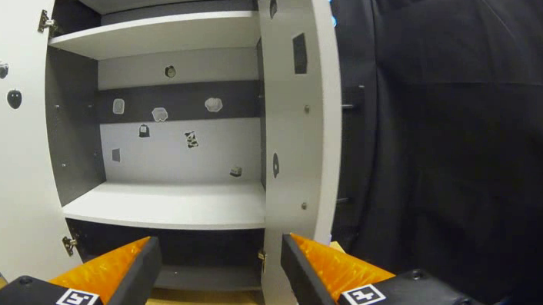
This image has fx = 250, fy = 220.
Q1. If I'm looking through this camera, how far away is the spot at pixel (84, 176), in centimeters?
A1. 56.0 centimeters

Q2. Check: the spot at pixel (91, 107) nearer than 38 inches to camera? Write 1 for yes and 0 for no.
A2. 1

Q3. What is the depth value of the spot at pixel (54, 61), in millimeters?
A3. 387 millimeters

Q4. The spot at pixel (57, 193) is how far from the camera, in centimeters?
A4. 42.1 centimeters

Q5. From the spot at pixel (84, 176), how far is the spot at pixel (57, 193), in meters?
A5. 0.147 meters

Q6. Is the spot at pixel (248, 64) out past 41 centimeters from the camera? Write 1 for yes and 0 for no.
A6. 1

